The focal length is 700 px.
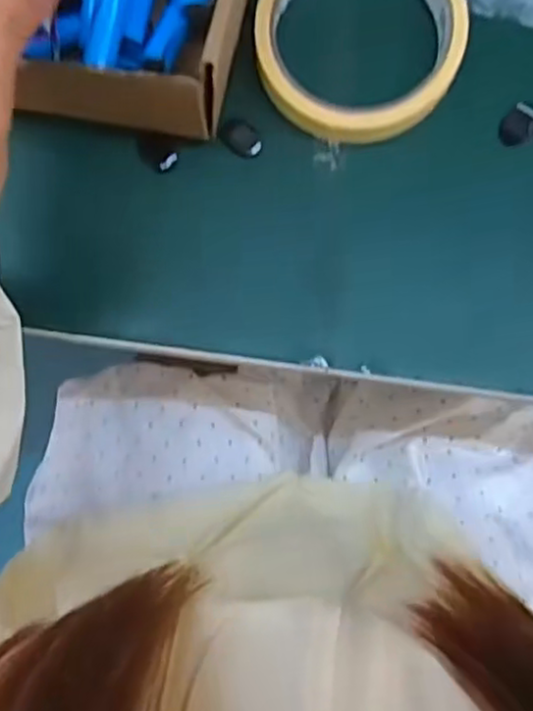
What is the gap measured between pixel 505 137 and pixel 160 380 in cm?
23.9

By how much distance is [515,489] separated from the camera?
467mm

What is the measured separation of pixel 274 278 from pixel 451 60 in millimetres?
124

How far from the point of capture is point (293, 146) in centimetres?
33.3

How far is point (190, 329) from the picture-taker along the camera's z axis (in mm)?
362

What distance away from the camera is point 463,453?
44.9 cm

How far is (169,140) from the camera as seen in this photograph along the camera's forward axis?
0.331m

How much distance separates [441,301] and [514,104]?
0.097 meters

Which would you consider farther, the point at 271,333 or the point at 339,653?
the point at 271,333

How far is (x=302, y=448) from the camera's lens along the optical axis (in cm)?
48.6

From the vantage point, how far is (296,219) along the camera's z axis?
334 millimetres

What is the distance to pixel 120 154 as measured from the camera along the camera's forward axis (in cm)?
34.0

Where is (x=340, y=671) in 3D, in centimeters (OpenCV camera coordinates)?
(2.7, 11.5, 25.1)

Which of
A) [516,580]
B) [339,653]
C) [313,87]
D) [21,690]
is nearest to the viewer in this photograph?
[21,690]

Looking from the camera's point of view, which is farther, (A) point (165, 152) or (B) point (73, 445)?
(B) point (73, 445)

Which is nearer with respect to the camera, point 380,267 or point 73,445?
point 380,267

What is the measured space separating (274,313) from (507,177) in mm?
125

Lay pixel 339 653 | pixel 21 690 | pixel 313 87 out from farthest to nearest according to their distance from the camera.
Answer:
pixel 313 87 → pixel 339 653 → pixel 21 690

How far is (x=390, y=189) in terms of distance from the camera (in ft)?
1.114

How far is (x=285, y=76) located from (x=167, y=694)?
25.9cm

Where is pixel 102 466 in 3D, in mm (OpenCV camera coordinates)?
(-110, 75, 460)

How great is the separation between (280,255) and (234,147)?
54 mm

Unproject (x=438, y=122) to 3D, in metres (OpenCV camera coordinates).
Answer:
(0.080, -0.109, 0.338)
